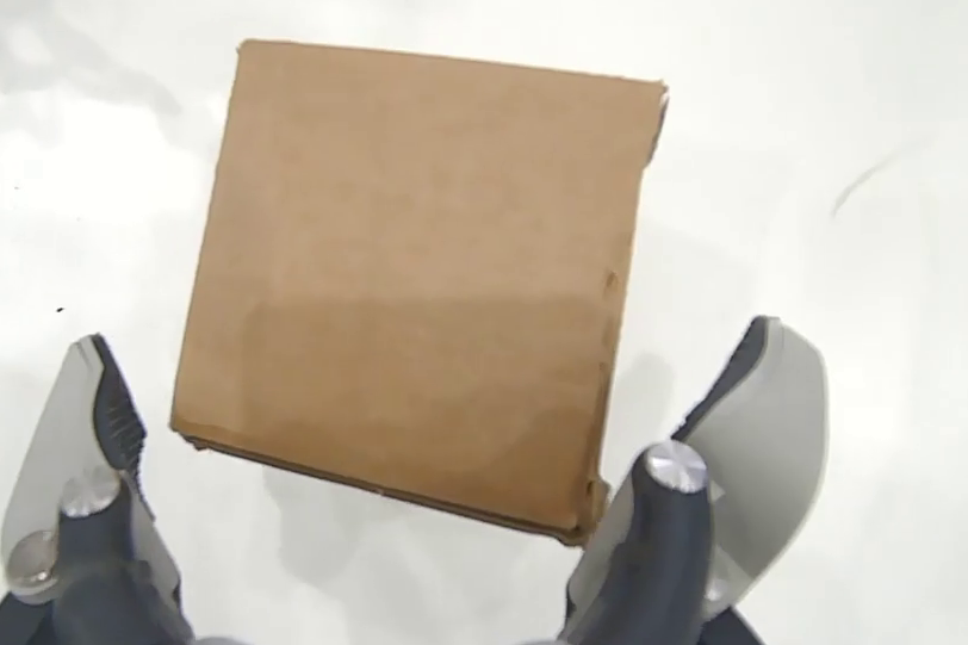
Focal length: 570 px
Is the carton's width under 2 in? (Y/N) N
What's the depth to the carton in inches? 4.0
